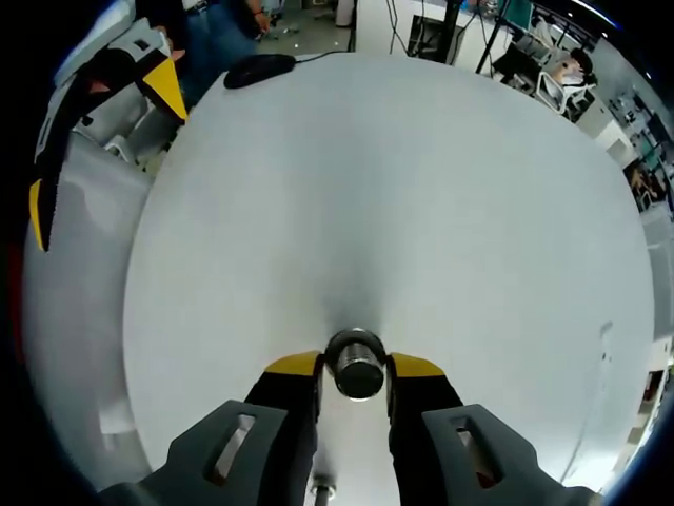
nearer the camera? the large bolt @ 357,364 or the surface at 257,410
the surface at 257,410
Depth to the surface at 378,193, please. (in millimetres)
roughly 172mm
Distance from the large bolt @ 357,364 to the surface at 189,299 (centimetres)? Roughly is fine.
roughly 15cm
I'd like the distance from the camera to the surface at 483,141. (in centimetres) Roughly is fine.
roughly 19cm
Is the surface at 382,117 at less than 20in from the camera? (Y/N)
Y
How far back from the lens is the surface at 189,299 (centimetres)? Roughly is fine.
roughly 15cm
